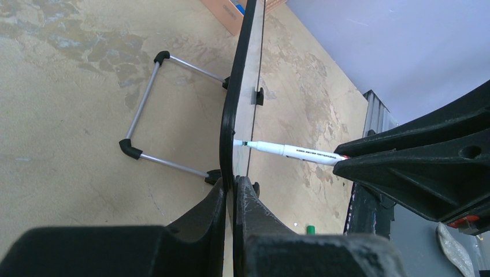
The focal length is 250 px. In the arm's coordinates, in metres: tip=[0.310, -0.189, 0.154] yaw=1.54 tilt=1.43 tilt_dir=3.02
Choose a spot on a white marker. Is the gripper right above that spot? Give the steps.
White marker: at (323, 158)
Spot straight below the gripper: (161, 229)
Error right in the picture: about 0.070 m
Error up in the picture: about 0.032 m
Picture right, in the arm's axes = (cos(yaw), sin(yaw)) = (cos(1.54), sin(1.54)) = (0.031, 1.000)
Picture up, in the arm's axes = (-sin(yaw), cos(yaw)) = (-1.000, 0.031)
Move = error right * picture right + error up * picture up = 0.070 * (0.031, 1.000) + 0.032 * (-1.000, 0.031) = (-0.030, 0.071) m
Target = tip + move = (0.310, -0.189) + (-0.030, 0.071) = (0.280, -0.118) m
Distance to move = sqrt((-0.030)^2 + 0.071^2) = 0.077 m
Lined up (within 0.02 m)? 0.077 >= 0.02, so no
